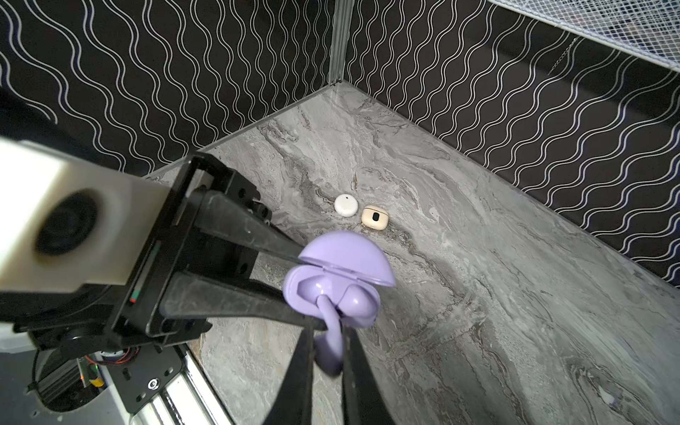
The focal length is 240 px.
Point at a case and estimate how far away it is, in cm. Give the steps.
Position in the image: (305, 291)
Edge pixels: (299, 255), (380, 301)
Apparent span = √((380 - 299)² + (301 - 255)²) = 93 px
Actual span ≈ 4.5 cm
Distance from the camera = focal length × actual span / apparent span = 240 × 4.5 / 93 = 11.6 cm
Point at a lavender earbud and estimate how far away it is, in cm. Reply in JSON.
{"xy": [330, 346], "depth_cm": 8.1}
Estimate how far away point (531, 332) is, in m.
0.40
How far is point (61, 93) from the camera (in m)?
0.37
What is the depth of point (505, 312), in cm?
41.8
